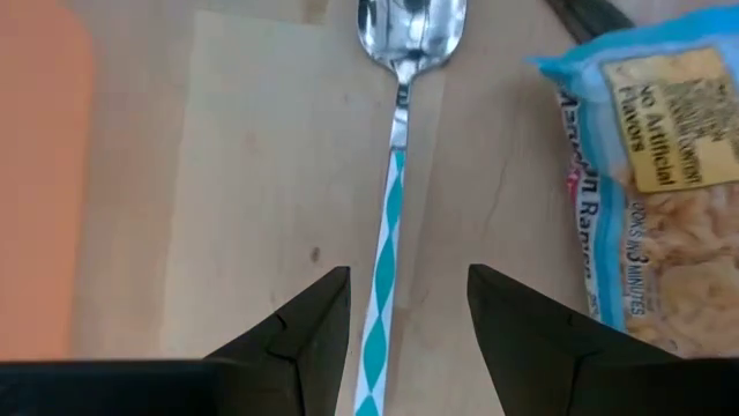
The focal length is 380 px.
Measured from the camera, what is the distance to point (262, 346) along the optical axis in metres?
0.062

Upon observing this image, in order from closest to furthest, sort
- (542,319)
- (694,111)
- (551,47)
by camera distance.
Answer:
(542,319)
(694,111)
(551,47)

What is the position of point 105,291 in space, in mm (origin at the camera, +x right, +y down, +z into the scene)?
(-101, 30, 141)

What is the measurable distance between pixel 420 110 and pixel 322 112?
3.5 centimetres

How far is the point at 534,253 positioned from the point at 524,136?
0.043 m

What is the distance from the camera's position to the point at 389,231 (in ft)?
0.445

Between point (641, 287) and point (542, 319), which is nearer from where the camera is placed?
point (542, 319)

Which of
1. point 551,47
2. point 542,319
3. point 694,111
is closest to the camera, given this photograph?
point 542,319

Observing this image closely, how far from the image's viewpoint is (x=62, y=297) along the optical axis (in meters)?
0.141

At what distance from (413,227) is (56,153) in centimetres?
13.5

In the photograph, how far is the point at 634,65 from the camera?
0.098 m

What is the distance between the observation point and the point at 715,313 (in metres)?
0.104

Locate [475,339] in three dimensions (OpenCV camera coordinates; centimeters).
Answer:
(3.9, 4.8, 14.0)

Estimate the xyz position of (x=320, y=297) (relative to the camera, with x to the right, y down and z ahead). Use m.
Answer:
(-0.012, 0.019, 0.083)

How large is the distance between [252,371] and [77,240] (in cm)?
13.7

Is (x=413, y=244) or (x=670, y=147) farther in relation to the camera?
(x=413, y=244)

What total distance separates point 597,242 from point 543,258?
2.1 cm

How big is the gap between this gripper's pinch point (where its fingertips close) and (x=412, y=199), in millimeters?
36

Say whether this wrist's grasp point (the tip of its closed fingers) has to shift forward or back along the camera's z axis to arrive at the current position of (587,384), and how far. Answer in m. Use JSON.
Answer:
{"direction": "back", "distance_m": 0.054}

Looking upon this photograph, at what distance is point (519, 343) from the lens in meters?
0.076

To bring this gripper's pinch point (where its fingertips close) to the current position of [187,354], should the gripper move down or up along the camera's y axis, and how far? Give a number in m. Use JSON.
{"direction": "down", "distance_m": 0.035}

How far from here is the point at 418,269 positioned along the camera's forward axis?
138 mm

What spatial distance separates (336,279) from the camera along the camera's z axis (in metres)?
0.095

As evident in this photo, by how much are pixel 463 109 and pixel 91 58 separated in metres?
0.136

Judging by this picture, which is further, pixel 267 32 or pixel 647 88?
pixel 267 32

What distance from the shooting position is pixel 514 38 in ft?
0.431

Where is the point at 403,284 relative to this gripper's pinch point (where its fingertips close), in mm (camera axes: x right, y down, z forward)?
(1, 8, 29)
